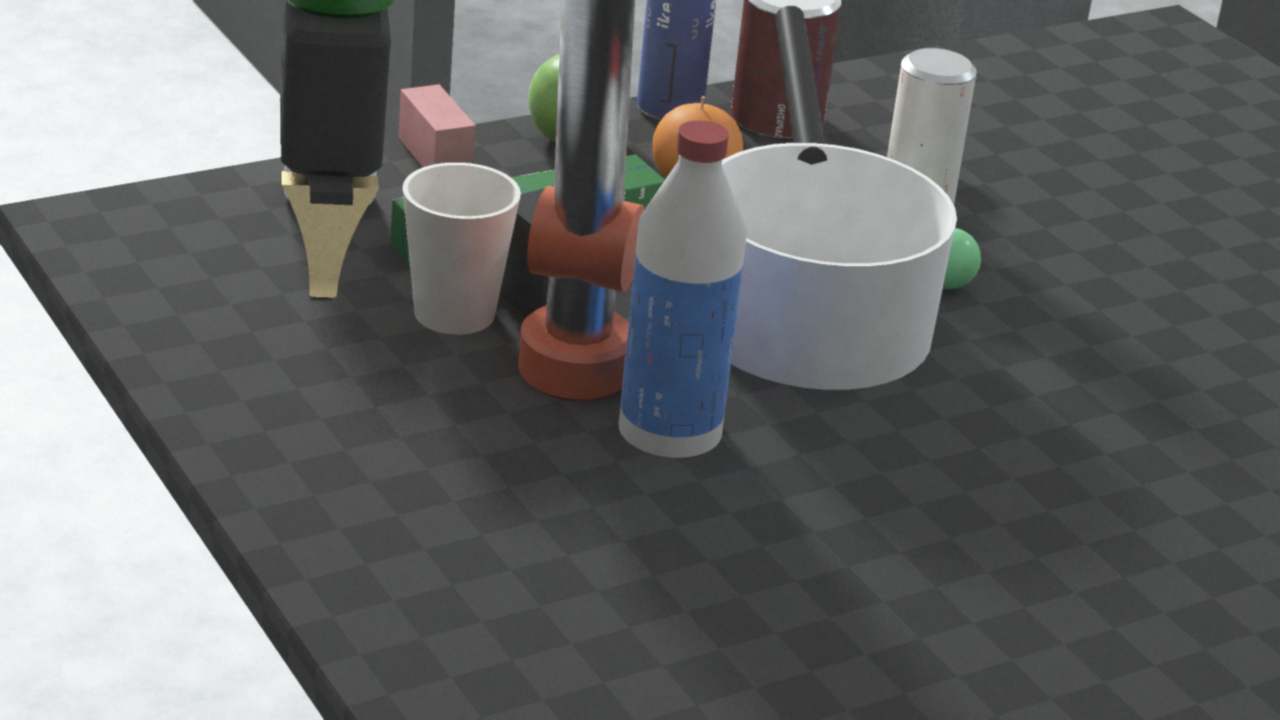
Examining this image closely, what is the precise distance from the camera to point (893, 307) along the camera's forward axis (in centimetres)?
167.7

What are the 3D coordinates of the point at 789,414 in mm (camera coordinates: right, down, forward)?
(96, 35, 1668)

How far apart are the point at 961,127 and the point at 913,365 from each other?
0.207 m

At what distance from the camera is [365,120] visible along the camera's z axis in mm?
1034

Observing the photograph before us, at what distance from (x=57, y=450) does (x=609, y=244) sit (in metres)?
1.476

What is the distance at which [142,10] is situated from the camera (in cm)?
393.2

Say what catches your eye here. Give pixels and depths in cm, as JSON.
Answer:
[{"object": "bottle", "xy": [684, 303], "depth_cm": 155.6}, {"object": "block", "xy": [435, 127], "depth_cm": 188.1}]

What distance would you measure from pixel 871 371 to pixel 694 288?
19.7 centimetres

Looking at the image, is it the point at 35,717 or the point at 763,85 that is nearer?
the point at 763,85

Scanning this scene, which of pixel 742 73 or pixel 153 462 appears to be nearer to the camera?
pixel 153 462

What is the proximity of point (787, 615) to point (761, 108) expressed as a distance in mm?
606

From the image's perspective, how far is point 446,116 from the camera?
1.898 metres

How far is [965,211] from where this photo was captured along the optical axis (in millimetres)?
1929

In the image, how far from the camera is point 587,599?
1.482 metres

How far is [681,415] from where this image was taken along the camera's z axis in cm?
159.8

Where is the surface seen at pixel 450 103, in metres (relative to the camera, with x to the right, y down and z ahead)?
(-0.140, -0.190, 1.917)

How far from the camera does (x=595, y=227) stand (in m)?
1.603
